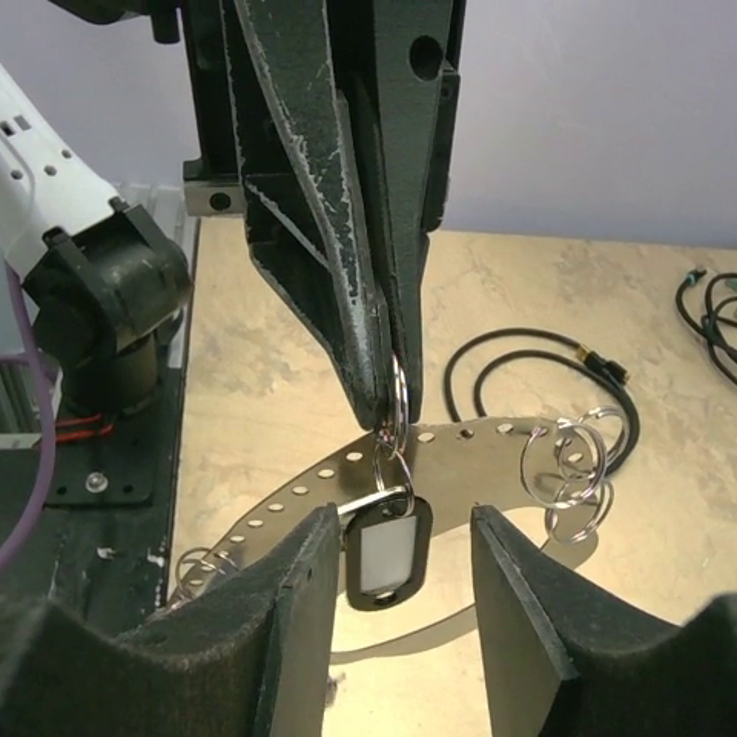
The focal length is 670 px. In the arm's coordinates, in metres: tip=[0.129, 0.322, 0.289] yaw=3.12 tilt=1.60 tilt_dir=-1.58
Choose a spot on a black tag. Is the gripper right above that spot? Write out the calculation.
Black tag: pixel (360, 536)
Where the gripper would land: (397, 523)
Gap right in the picture ≈ -0.008 m
Gap up in the picture ≈ -0.001 m
Picture right, in the arm's axes = (cos(yaw), sin(yaw)) = (cos(3.12), sin(3.12)) = (-1.000, 0.022)
Picture up, in the arm's axes = (-sin(yaw), cos(yaw)) = (-0.022, -1.000)
Move = gap right · picture right + gap up · picture up = -0.008 · (-1.000, 0.022) + (-0.001) · (-0.022, -1.000) = (0.008, 0.001) m
Target = tip + move = (0.129, 0.322) + (0.008, 0.001) = (0.137, 0.323) m
Distance to move = √(0.008² + 0.001²) = 0.008 m
Lined up (within 0.02 m)? 0.008 < 0.02, so yes
